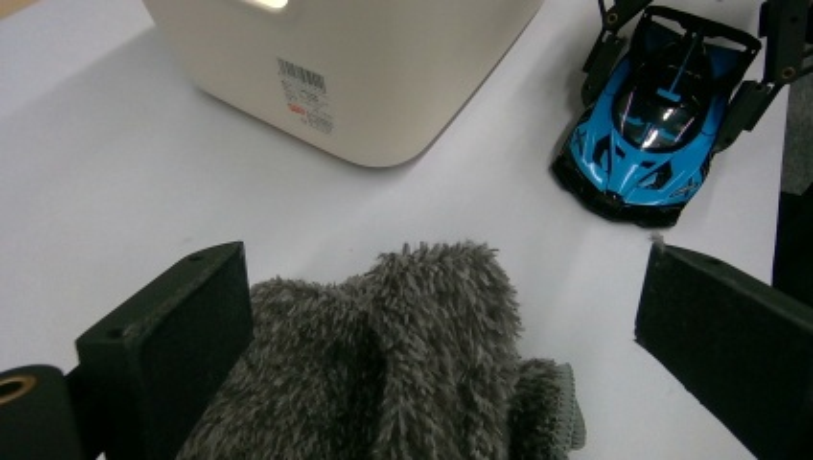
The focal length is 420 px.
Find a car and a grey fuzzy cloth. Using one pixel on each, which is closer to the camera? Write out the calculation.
Car: pixel (635, 154), depth ≈ 20.9 cm
Grey fuzzy cloth: pixel (441, 386), depth ≈ 8.8 cm
Comparison: 8.8 < 20.9
Answer: grey fuzzy cloth
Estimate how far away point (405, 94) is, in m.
0.177
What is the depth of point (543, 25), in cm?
30.6
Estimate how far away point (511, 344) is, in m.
0.103
